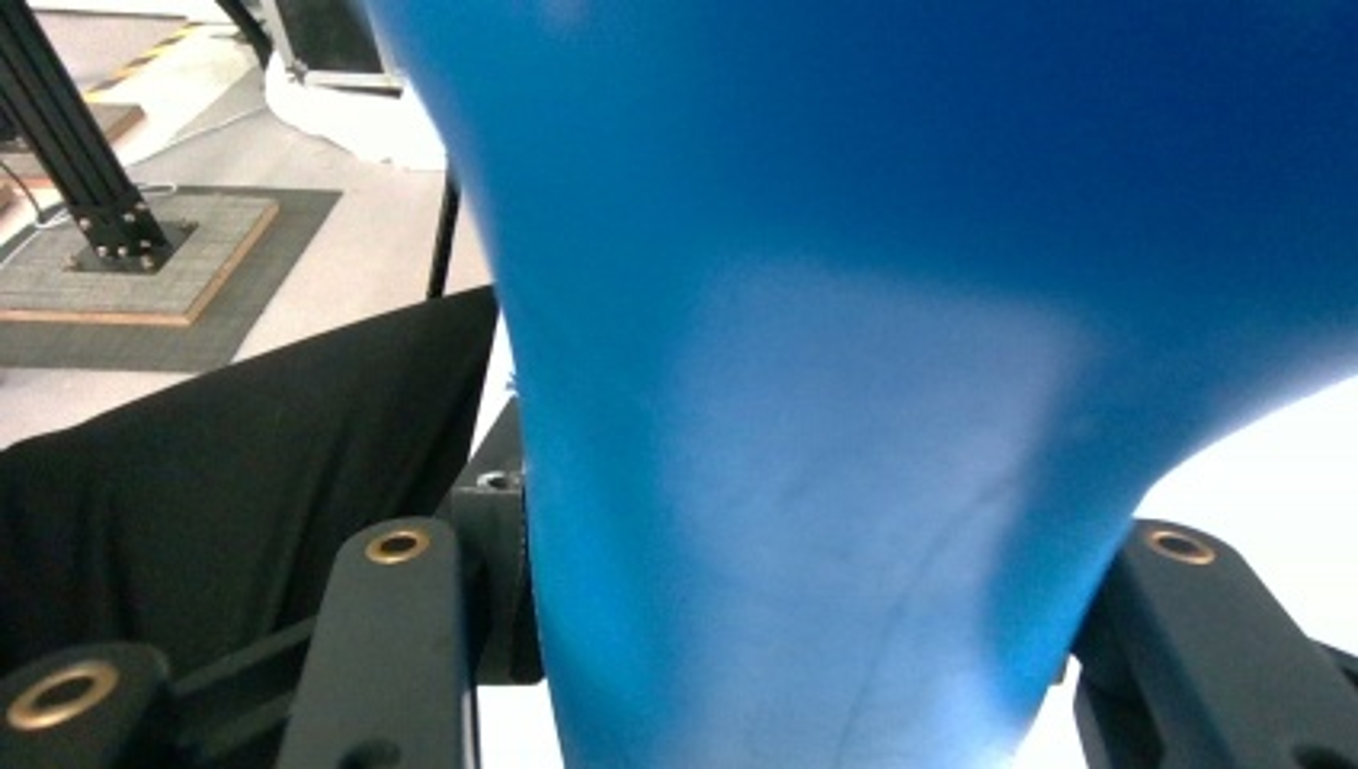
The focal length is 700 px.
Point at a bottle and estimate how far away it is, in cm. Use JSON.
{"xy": [866, 398], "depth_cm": 4.7}
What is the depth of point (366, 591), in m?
0.067
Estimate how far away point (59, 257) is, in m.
1.361
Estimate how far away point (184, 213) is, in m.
1.488
